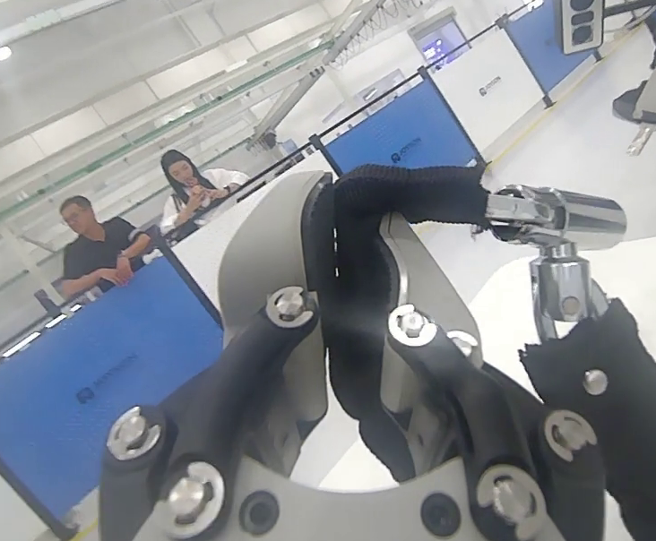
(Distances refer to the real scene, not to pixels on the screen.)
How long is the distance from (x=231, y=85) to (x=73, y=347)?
14.327ft

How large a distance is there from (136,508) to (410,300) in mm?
67

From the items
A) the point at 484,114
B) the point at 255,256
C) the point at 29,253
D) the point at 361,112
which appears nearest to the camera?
the point at 255,256

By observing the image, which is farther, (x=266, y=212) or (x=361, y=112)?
(x=361, y=112)

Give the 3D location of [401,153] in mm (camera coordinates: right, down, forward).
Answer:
(592, -944, 3381)

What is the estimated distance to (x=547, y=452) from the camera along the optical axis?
0.237 feet

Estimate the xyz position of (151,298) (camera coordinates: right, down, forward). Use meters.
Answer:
(-1.172, 0.183, 2.939)

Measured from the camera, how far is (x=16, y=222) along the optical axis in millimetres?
4669

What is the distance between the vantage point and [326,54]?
237.18 inches

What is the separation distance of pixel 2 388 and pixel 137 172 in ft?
10.747

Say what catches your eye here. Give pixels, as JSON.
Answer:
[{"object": "lock", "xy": [576, 218]}]

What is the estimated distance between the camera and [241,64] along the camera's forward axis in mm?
5743

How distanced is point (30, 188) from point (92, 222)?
2.877m

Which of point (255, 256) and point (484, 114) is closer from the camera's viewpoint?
point (255, 256)

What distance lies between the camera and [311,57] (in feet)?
19.825

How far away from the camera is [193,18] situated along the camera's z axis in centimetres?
506.2

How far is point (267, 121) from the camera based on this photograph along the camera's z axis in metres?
6.114

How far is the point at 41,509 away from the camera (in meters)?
2.718
